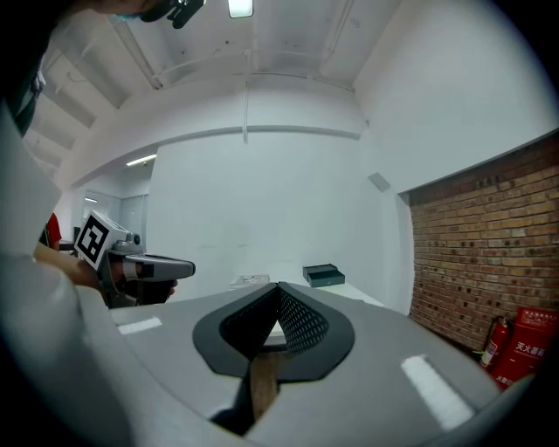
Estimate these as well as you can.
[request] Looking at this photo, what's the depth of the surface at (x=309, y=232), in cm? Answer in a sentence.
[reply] The surface at (x=309, y=232) lies at roughly 107.4 cm from the camera.
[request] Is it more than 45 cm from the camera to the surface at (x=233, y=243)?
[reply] yes
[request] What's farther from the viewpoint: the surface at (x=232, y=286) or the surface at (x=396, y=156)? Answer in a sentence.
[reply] Comparing how far the surface at (x=232, y=286) and the surface at (x=396, y=156) are from the camera, the farther is the surface at (x=396, y=156).
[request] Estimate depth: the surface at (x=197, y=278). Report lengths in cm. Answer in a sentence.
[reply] In this image, the depth of the surface at (x=197, y=278) is roughly 95.3 cm.
